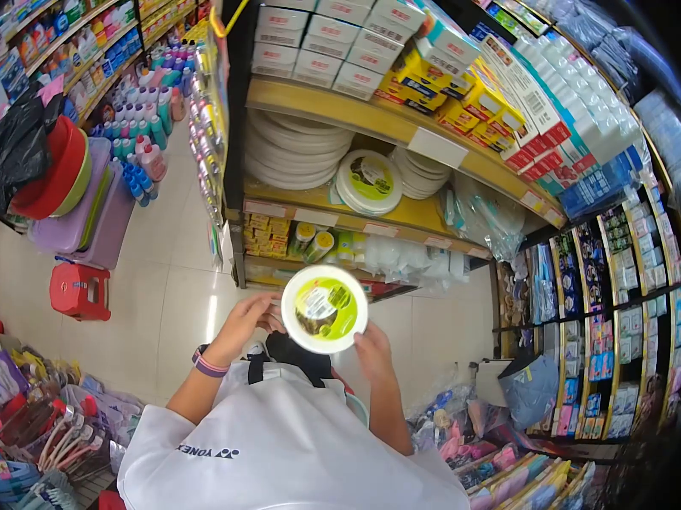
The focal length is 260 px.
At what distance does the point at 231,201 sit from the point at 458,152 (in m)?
0.427

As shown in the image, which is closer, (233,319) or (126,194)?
(233,319)

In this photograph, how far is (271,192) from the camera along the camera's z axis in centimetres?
51.0

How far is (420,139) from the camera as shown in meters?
0.323

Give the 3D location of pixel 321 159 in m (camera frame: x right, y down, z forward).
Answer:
(-0.032, -0.173, 0.452)

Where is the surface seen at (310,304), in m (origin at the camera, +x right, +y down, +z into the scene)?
(-0.048, 0.082, 0.427)

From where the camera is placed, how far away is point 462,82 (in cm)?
24.9

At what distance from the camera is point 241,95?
243 millimetres

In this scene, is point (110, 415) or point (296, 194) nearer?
point (296, 194)

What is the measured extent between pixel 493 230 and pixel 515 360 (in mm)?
1334

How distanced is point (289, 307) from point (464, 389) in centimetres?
187.5

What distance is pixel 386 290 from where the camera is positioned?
136.6cm

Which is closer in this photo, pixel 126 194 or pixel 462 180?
pixel 462 180

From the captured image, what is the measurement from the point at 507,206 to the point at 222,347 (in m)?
0.695

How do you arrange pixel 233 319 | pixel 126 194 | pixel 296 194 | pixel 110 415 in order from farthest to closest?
pixel 126 194 → pixel 110 415 → pixel 296 194 → pixel 233 319

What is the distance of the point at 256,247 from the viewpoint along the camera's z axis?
0.822m

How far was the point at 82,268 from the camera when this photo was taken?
868mm

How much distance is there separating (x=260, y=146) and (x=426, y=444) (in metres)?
1.706

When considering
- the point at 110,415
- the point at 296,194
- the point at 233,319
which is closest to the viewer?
the point at 233,319

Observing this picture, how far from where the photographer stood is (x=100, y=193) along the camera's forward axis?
2.810 ft

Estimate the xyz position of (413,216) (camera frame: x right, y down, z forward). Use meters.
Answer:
(0.187, -0.098, 0.644)

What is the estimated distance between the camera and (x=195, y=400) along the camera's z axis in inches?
12.63

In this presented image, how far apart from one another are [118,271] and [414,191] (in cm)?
162.9
